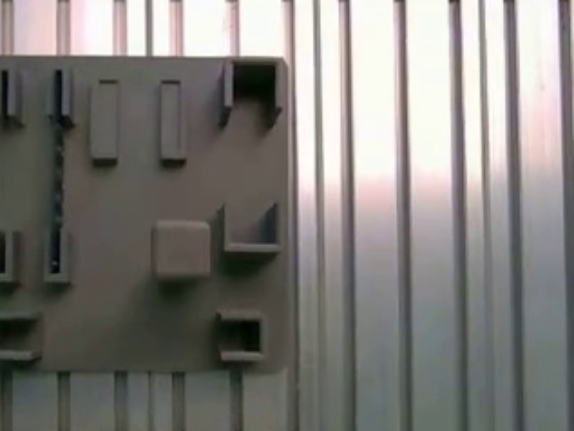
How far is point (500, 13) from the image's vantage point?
560mm

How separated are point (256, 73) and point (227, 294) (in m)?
0.147

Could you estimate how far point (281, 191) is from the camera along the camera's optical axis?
0.505 metres

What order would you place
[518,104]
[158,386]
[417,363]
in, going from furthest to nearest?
[518,104] > [417,363] > [158,386]

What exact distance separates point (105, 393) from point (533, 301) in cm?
30.6

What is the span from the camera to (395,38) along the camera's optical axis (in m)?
0.546

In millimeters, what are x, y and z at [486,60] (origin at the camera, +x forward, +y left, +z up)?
(552, -139, 108)

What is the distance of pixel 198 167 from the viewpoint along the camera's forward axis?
497 millimetres

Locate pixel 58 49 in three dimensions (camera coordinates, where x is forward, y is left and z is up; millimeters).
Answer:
(505, 160, 116)

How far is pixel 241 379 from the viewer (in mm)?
488

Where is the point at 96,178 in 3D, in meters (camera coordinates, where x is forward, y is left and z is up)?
(0.485, 0.130, 0.026)

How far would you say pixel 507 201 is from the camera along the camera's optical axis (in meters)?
0.537

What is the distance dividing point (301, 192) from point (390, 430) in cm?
17.7

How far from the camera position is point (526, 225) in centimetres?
53.6

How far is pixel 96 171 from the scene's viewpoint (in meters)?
0.486

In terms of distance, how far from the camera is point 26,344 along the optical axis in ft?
1.456

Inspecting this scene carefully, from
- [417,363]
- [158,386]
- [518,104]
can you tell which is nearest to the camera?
[158,386]

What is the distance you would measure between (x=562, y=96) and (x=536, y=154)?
0.152 feet

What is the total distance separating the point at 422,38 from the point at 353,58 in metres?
0.052

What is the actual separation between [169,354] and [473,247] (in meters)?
0.226

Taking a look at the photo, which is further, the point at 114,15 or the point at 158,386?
the point at 114,15

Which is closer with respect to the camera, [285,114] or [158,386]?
[158,386]

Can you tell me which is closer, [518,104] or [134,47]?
[134,47]
